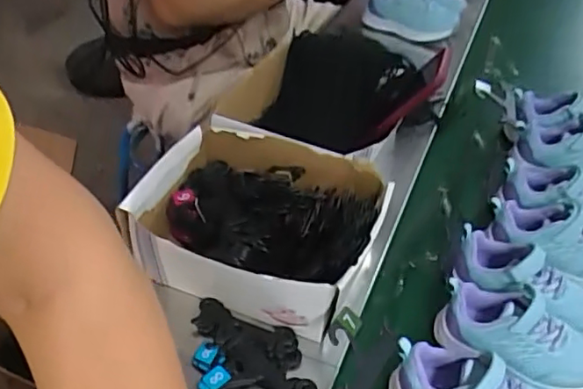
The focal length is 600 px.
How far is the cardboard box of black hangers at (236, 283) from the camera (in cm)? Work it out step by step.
Opposite edges: (140, 181), (369, 263)
Physical span ~ 26.1 cm
Span in the image = sqrt((369 - 140)**2 + (263 - 181)**2) = 243 px
Depth = focal length * physical span / span in the image = 600 * 26.1 / 243 = 64.4 cm
